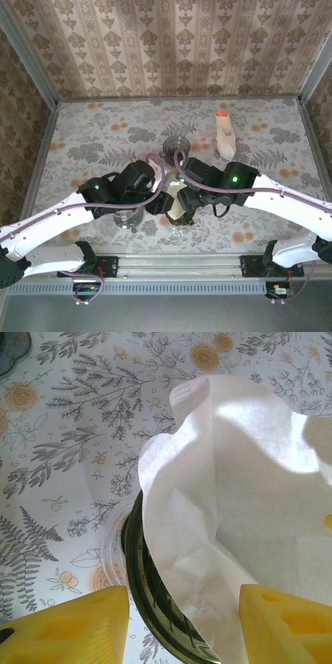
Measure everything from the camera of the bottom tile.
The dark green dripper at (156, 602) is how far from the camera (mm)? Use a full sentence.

The dark green dripper at (156, 602) appears at a camera distance of 112mm.

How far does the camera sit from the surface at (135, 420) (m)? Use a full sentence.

The range from the camera to the surface at (135, 420) is 0.302m.

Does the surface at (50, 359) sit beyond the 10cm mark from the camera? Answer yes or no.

Yes

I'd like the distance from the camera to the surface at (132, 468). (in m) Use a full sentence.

The camera sees the surface at (132, 468) at a depth of 0.290m.

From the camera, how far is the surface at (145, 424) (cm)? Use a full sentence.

In camera coordinates, the surface at (145, 424) has a depth of 30.4cm.

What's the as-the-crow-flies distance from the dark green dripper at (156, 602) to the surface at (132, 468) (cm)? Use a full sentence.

Measured point to point, the dark green dripper at (156, 602) and the surface at (132, 468) are 19.6cm apart.

